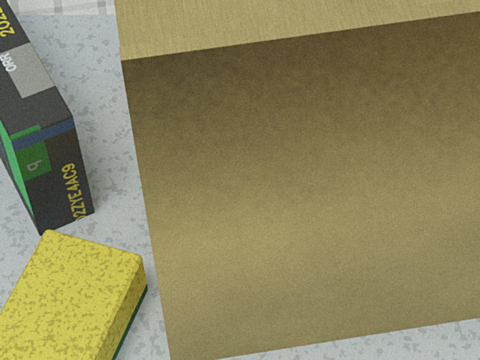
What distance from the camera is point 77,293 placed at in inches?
24.02

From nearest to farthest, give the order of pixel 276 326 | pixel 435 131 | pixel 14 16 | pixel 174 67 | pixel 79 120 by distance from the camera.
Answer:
pixel 174 67, pixel 435 131, pixel 276 326, pixel 14 16, pixel 79 120

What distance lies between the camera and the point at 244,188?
0.50 meters

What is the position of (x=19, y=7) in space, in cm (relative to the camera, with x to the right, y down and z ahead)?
(-15.9, -12.4, 80.2)

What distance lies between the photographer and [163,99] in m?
0.45

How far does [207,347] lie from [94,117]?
0.20 metres

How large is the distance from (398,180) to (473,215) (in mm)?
56

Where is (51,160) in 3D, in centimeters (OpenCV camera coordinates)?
(-10.7, -1.1, 63.2)

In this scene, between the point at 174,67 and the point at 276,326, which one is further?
the point at 276,326

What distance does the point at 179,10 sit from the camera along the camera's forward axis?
17.44 inches

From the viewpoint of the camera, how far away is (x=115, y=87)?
75.0cm

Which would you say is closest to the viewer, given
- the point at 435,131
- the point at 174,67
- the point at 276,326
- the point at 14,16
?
the point at 174,67

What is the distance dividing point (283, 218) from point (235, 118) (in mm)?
79

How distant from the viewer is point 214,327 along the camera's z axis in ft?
1.95

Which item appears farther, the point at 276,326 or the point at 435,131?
the point at 276,326

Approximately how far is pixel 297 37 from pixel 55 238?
0.832 feet

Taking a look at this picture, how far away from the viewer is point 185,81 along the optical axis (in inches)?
17.38

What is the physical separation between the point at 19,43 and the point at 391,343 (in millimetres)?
274

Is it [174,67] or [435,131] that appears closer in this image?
[174,67]

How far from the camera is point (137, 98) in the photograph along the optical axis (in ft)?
1.46

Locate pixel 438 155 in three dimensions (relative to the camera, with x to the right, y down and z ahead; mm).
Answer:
(90, -11, 507)

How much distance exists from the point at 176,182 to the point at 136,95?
0.06 meters

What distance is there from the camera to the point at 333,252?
0.56 meters
